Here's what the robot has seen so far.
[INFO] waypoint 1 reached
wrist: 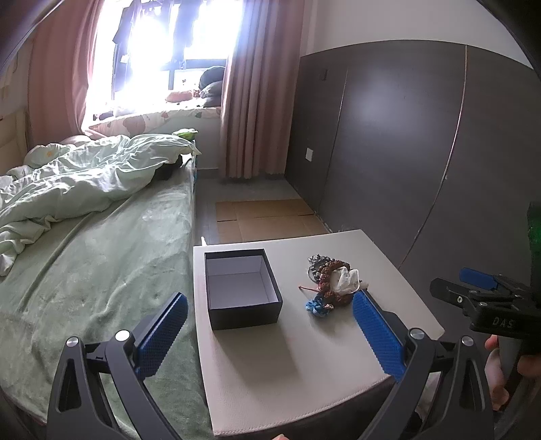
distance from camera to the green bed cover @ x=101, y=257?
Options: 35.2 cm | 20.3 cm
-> 35.2 cm
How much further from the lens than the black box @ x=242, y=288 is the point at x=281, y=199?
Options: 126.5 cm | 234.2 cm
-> 126.5 cm
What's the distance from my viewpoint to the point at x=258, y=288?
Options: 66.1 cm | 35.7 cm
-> 35.7 cm
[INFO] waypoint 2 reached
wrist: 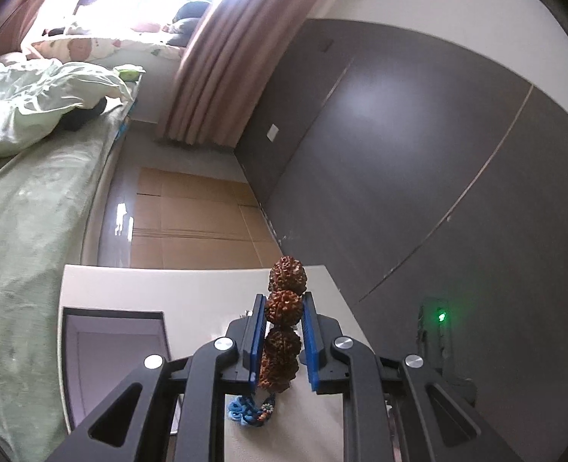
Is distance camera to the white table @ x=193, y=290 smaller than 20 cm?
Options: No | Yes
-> No
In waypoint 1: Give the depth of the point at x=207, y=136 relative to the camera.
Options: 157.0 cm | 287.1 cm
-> 157.0 cm
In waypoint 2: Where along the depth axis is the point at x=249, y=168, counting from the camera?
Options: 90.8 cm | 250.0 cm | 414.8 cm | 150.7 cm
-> 150.7 cm
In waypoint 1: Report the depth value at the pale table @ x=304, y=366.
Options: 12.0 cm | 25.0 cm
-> 25.0 cm
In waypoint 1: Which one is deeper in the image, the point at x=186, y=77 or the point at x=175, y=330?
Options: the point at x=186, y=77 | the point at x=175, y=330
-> the point at x=186, y=77
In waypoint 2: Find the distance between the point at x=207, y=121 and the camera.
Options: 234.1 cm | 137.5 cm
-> 137.5 cm
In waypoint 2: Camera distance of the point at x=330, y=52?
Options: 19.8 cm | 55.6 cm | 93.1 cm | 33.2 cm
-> 93.1 cm
